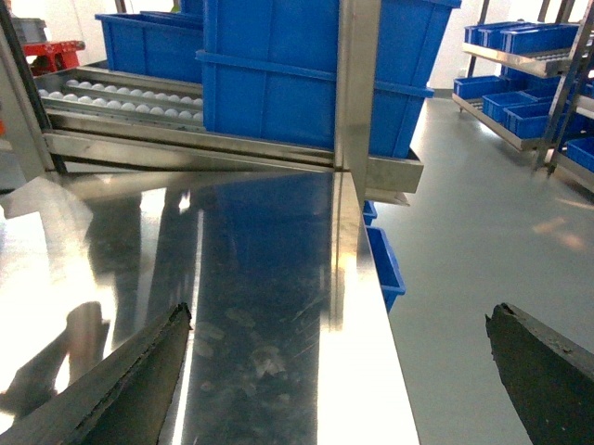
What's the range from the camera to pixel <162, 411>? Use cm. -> 9
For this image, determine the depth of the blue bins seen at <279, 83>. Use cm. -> 75
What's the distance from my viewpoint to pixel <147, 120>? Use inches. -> 37
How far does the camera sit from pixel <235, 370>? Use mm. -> 333
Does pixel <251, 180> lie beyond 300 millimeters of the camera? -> Yes
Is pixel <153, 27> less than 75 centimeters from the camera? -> No
